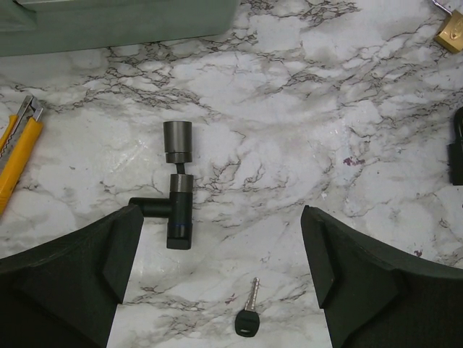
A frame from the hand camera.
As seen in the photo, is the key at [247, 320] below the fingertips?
yes

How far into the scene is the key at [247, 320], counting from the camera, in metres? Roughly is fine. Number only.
0.31

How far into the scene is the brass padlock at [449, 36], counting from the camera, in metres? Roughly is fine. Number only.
0.31

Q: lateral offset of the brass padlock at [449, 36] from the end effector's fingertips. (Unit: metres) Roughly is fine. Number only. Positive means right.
0.25

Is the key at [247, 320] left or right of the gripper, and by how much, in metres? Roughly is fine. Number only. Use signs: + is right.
0.02

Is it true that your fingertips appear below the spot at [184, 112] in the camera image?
yes

